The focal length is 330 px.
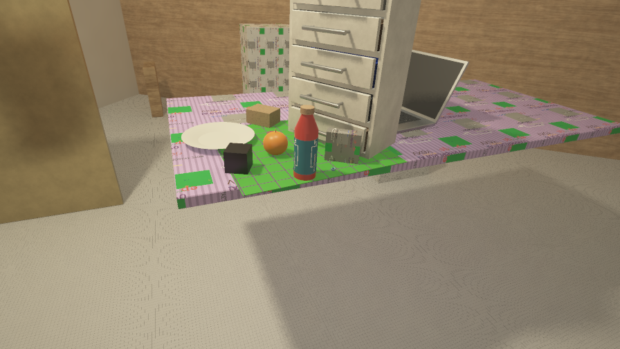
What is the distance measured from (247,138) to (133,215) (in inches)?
52.46

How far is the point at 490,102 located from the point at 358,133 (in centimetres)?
92.3

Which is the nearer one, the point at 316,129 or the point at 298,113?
the point at 316,129

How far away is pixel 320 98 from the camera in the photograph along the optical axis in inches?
35.20

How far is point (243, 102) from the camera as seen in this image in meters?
1.274

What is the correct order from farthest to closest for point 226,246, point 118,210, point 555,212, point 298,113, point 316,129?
1. point 555,212
2. point 118,210
3. point 226,246
4. point 298,113
5. point 316,129

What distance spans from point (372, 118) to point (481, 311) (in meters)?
1.112

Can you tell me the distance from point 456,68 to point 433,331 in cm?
101.2

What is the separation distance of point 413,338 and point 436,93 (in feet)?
3.077

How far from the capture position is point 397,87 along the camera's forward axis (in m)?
0.869

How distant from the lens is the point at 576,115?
51.94 inches

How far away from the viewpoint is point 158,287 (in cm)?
146.7

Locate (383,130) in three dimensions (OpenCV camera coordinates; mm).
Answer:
(196, -118, 889)

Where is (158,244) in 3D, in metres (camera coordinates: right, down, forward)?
(-0.781, 0.361, 1.704)

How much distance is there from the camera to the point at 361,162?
2.830 feet

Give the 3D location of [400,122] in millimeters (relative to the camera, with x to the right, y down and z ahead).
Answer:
(306, -176, 1115)

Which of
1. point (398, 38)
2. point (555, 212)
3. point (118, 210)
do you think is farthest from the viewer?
point (555, 212)

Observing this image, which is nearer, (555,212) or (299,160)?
(299,160)

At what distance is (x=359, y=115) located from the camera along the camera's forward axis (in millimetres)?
837

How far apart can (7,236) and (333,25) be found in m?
1.974

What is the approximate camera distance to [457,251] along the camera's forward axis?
1760 millimetres

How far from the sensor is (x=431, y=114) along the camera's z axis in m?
1.147
